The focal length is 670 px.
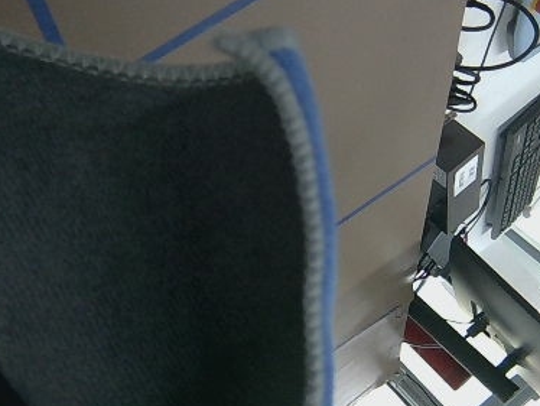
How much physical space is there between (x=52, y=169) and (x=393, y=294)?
110.4cm

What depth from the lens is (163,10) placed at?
0.461m

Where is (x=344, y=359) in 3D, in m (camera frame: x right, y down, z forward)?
(0.138, 0.289, 1.246)

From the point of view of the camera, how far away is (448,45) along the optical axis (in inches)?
29.03

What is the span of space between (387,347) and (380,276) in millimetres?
353

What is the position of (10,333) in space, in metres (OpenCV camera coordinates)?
(-0.054, 0.027, 0.137)

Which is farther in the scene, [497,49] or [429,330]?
[429,330]

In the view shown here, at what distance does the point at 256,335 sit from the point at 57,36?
362 mm

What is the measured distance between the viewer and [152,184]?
0.369ft

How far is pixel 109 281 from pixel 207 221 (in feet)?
0.076

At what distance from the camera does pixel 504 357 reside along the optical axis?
49.50 inches

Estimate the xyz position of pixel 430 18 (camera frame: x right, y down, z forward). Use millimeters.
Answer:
(159, -183, 679)

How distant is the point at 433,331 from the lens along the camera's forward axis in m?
1.276

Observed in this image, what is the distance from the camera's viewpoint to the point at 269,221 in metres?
0.106

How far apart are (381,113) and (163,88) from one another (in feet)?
2.150

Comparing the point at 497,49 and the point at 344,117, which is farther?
the point at 497,49

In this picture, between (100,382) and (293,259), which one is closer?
(293,259)

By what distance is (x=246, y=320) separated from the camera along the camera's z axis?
10.9cm

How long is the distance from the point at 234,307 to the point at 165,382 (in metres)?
0.022

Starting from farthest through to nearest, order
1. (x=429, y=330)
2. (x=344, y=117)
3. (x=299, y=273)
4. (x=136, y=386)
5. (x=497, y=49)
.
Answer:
(x=429, y=330), (x=497, y=49), (x=344, y=117), (x=136, y=386), (x=299, y=273)

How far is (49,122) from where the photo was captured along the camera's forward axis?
11.4cm

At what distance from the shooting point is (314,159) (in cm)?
10.7

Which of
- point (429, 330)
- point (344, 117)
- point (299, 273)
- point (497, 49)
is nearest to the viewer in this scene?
point (299, 273)
